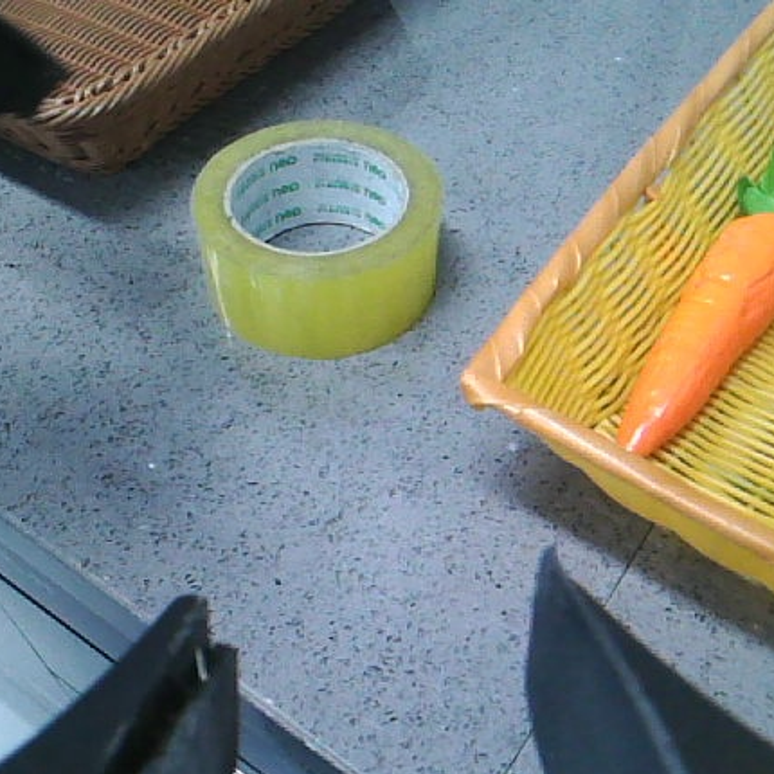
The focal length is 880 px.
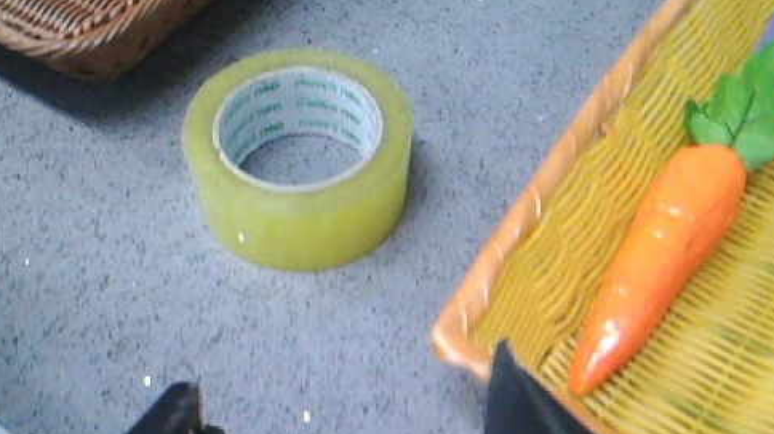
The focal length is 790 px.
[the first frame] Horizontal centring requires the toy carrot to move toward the left.
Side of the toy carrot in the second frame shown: right.
